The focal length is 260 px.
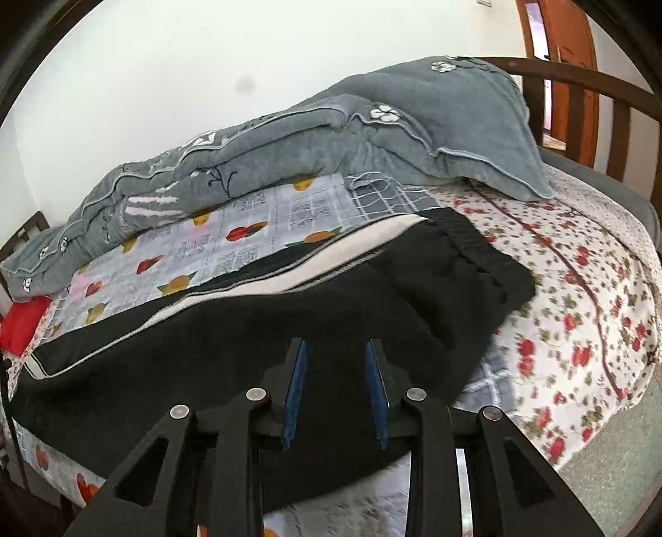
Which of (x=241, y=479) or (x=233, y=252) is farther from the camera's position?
(x=233, y=252)

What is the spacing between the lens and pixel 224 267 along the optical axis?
362 mm

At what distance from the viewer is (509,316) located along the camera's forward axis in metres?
0.195

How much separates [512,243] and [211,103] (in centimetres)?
85.0

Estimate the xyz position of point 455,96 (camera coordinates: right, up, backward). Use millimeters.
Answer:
(230, 356, -354)

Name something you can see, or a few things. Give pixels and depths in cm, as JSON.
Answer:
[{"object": "pants", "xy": [290, 322], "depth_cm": 17.4}]

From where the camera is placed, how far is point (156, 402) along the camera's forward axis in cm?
14.5

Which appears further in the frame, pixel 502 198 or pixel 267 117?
pixel 267 117

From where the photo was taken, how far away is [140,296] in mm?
355

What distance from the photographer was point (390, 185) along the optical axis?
17.52 inches

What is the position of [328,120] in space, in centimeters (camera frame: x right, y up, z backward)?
(-1.5, 31.1, -42.4)

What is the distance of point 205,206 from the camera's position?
1.623 feet

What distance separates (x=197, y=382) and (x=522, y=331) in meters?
0.270

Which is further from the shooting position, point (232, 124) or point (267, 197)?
point (232, 124)

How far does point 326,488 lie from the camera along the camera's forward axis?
0.344ft

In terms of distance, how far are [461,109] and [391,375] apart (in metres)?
0.486

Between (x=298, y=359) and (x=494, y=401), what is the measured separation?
164mm

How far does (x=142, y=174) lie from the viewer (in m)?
0.470
